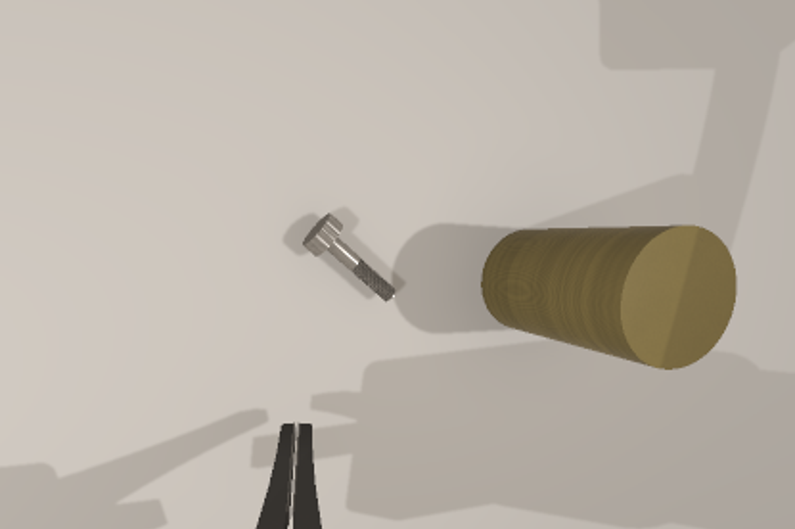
> Is the cylinder @ x=615, y=290 less than 30 centimetres from where the fingers end?
a. Yes b. No
a
> How close are the fingertips to the bolt @ x=343, y=253, distance-wise?
a. 6.1 centimetres b. 3.6 centimetres c. 10.4 centimetres
a
> If the end effector should aim straight at point x=529, y=292, what in-plane move is needed?
a. 7.9 centimetres to the left; 4.1 centimetres down b. 7.9 centimetres to the right; 4.1 centimetres down c. 7.9 centimetres to the right; 4.1 centimetres up d. 7.9 centimetres to the left; 4.1 centimetres up
c
> How far forward must the end effector still travel before its fingertips draw even with point x=529, y=292?
a. 8.3 centimetres b. 4.1 centimetres c. 2.0 centimetres
c
